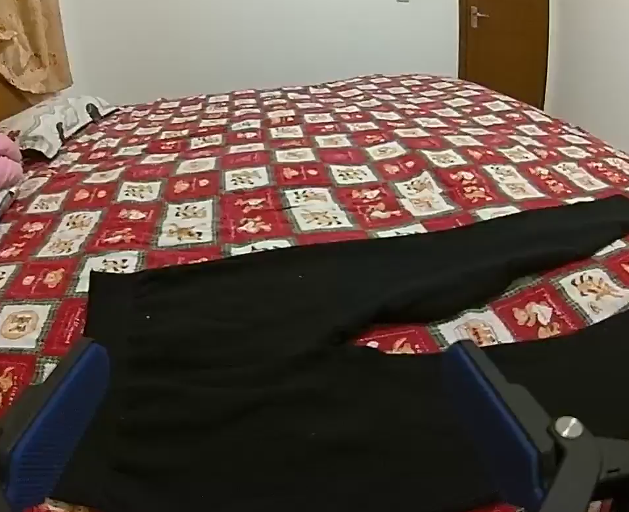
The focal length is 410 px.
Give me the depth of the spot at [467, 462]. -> Close to 10.1 in.
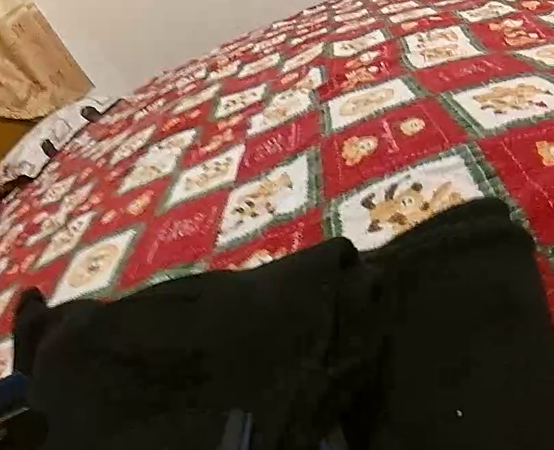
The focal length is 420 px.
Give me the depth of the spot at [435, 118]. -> Close to 10.4 in.
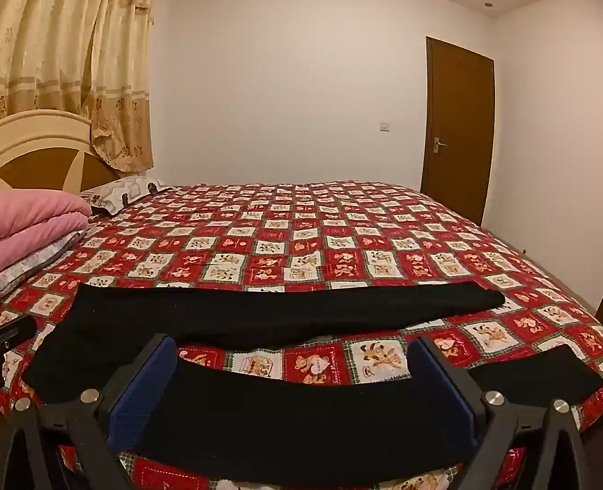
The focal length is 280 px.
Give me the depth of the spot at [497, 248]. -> Close to 30.3 in.
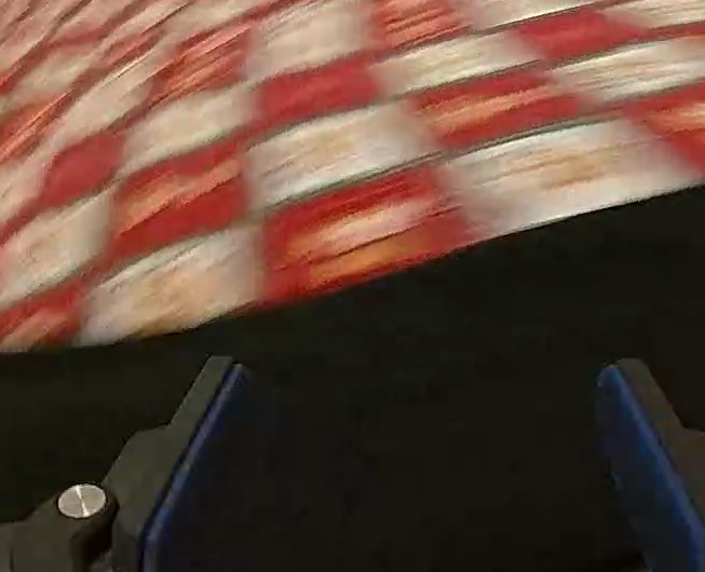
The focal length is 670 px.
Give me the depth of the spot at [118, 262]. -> Close to 13.8 in.
